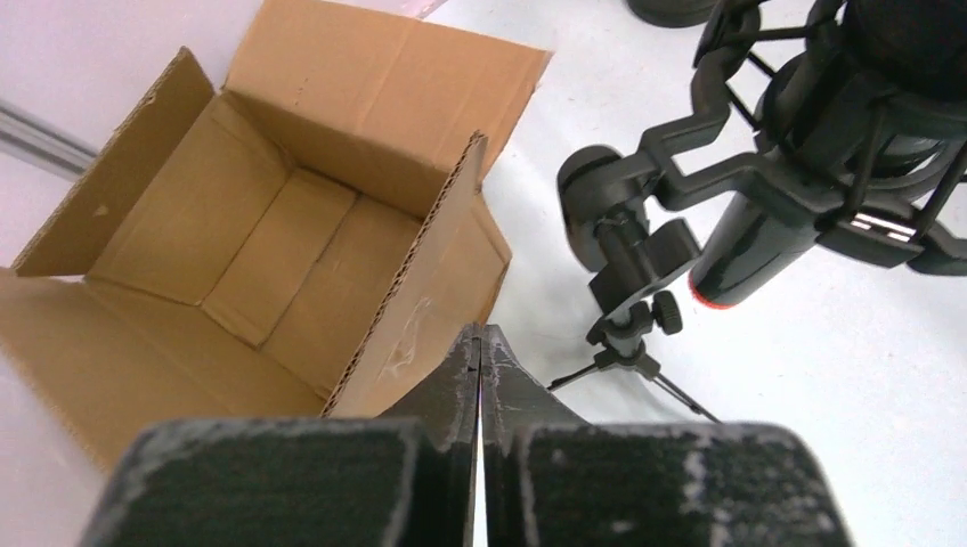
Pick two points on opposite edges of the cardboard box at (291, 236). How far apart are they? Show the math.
True size ≈ 33.1 cm
Opposite edges: (109, 465), (456, 29)
Size in pixels = √((456 - 109)² + (465 - 29)²) = 557 px
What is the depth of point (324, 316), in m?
0.464
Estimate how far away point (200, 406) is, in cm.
30.3
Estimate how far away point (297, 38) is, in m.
0.413
